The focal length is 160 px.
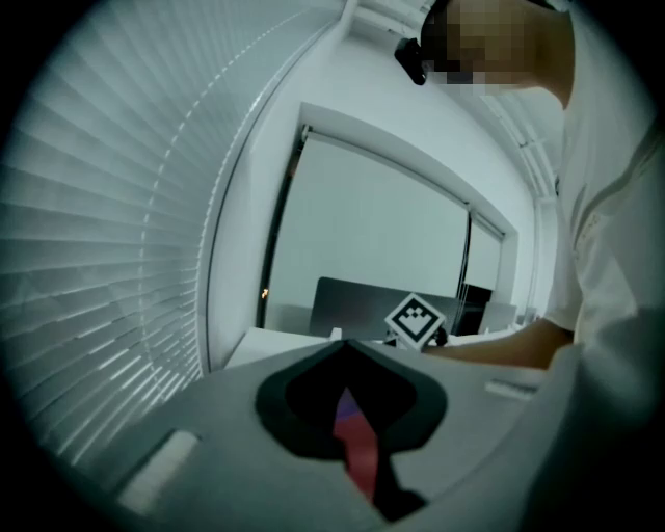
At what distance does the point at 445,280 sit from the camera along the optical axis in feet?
3.36

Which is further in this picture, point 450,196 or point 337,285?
point 450,196

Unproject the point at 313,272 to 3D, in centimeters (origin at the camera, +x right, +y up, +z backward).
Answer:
(-11.8, -4.6, -77.1)

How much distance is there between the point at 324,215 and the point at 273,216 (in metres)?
0.28

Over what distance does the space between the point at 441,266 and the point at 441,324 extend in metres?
1.01

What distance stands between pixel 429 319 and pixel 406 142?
3.258 ft

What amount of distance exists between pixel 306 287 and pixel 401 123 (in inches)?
43.61

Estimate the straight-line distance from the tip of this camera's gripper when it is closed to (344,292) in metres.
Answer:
0.50

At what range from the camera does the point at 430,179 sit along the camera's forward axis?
973 millimetres

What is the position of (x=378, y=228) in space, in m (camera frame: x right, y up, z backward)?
(0.235, 0.201, -0.856)

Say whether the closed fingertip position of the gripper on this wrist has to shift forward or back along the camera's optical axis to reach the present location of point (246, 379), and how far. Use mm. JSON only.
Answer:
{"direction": "back", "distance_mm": 55}

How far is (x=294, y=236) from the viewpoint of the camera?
2.425 feet

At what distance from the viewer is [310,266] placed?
2.515 ft

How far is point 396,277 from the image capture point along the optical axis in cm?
90.1

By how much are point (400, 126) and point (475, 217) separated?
1.08 meters

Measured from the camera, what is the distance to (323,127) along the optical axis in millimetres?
745

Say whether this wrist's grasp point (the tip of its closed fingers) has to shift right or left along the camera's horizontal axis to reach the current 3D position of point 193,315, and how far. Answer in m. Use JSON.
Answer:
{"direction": "left", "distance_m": 0.327}

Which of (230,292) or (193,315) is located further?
(230,292)

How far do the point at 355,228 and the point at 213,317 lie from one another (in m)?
0.72

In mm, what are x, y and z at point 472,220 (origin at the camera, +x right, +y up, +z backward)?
(1235, 392, -1147)

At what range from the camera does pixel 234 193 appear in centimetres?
31.6

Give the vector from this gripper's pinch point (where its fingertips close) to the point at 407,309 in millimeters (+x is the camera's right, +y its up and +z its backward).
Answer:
(100, -16, -113)

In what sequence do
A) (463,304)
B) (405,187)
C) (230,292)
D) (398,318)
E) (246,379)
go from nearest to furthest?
(246,379) → (398,318) → (230,292) → (405,187) → (463,304)

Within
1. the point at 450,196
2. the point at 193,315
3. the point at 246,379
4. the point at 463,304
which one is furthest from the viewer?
the point at 463,304

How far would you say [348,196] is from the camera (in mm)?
803

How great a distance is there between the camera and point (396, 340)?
0.671ft

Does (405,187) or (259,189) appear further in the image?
(405,187)
